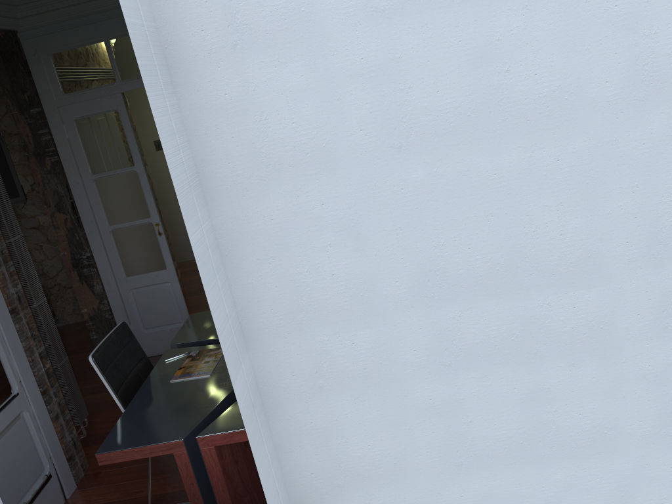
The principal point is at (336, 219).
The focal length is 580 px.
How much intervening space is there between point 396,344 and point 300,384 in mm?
321

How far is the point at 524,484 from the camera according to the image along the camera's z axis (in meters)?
1.83

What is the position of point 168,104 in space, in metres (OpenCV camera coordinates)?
(-0.43, -0.30, 1.49)

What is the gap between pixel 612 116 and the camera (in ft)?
5.00

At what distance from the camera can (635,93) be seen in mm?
1508

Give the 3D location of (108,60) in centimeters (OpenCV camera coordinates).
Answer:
(-171, -120, 438)

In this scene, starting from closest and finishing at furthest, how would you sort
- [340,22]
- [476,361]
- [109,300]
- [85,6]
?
[340,22]
[476,361]
[85,6]
[109,300]

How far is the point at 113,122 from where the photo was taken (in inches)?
177

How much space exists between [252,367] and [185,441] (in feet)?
3.08

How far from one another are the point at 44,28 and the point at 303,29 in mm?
3625

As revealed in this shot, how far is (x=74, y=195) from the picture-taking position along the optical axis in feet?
15.2

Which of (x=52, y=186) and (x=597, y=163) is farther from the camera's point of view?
(x=52, y=186)

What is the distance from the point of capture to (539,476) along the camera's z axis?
71.6 inches

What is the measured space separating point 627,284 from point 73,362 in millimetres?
4948

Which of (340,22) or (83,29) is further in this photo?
(83,29)

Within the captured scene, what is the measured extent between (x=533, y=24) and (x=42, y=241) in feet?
19.3

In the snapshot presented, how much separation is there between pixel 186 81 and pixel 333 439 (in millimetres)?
1154

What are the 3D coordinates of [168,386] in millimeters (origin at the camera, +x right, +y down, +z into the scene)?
(-845, 847, 2940)

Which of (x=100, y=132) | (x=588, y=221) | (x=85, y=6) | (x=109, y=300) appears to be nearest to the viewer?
(x=588, y=221)

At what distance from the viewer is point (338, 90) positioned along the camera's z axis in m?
1.54

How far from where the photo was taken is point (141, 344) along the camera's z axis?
497cm

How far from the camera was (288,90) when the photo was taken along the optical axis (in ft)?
5.06

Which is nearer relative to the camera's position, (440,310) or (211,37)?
(211,37)
